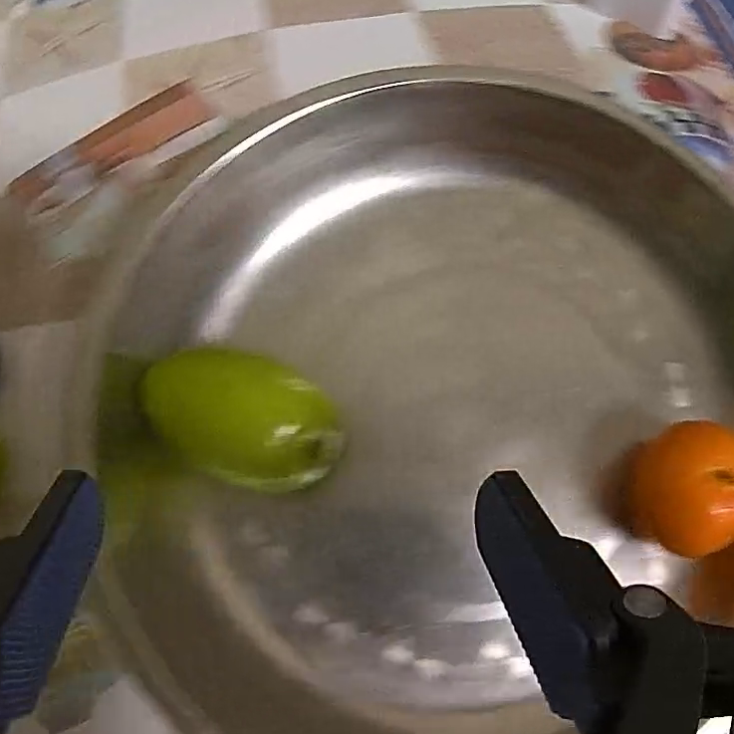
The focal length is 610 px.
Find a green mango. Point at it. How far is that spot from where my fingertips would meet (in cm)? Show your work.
Where the fingertips would meet: at (290, 488), depth ≈ 12.9 cm
Green mango: at (240, 415), depth ≈ 16.1 cm
Ahead = object depth - fingertip depth = 16.1 - 12.9 = 3.2 cm
Right of the fingertips ≈ -1.3 cm
Down from the fingertips ≈ -1.1 cm
Straight-line distance = √(ahead² + right² + down²) = √(3.2² + (-1.3)² + (-1.1)²) = 3.6 cm
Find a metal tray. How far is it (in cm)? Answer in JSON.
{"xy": [495, 262], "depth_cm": 19.9}
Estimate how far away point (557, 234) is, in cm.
19.9
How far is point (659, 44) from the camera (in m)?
0.229
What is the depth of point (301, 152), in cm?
19.8
